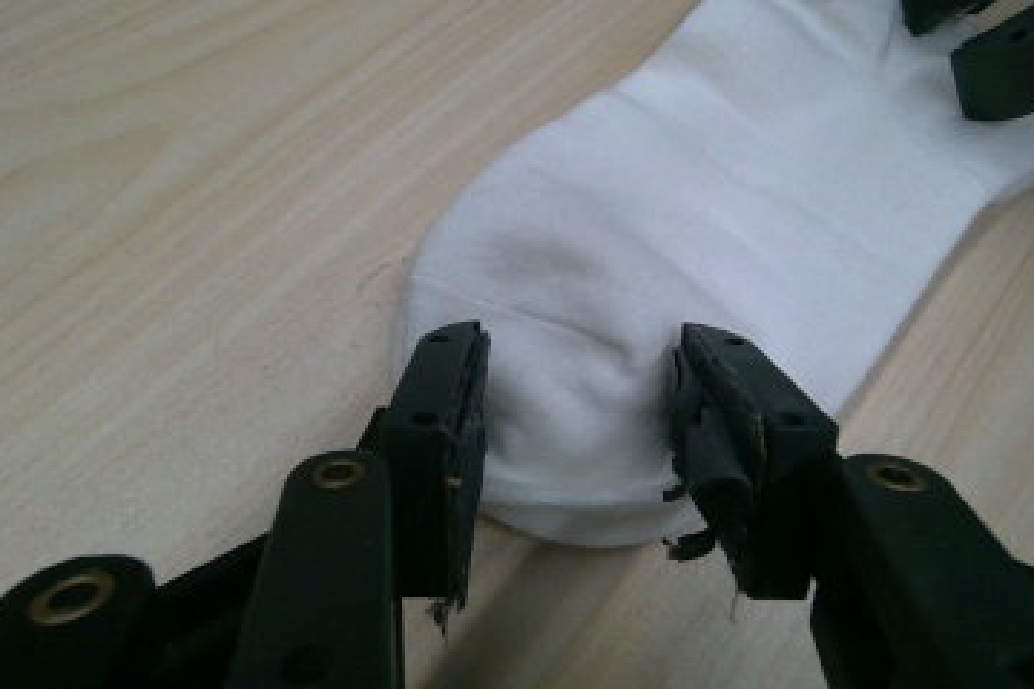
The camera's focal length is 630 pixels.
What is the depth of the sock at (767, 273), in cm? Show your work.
True size ≈ 8.2 cm
Edges: (620, 84), (855, 386)
Apparent size = sqrt((855 - 620)^2 + (386 - 84)^2) = 383 px
Distance from the camera = focal length * true size / apparent size = 630 * 8.2 / 383 = 13.5 cm
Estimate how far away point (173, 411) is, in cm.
11.1
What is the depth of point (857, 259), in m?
0.126
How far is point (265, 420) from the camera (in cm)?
11.2
